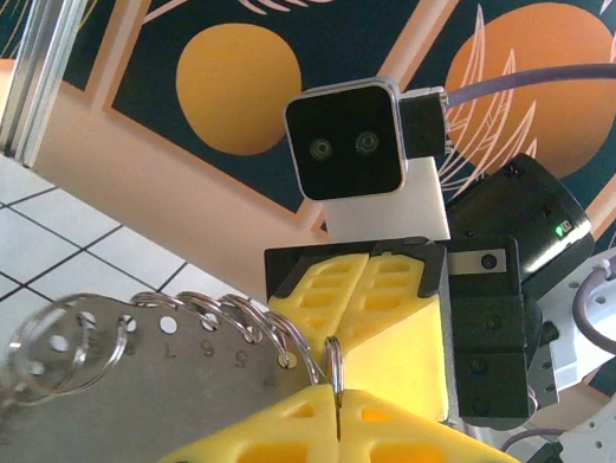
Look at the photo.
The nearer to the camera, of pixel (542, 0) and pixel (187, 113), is pixel (542, 0).
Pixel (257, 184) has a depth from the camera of 0.698 meters.
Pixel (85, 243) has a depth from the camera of 0.572 meters.
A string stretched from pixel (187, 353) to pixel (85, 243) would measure 0.524 meters.
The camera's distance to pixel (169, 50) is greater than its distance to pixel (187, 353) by 0.546 meters.
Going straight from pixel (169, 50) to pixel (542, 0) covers 0.487 meters.
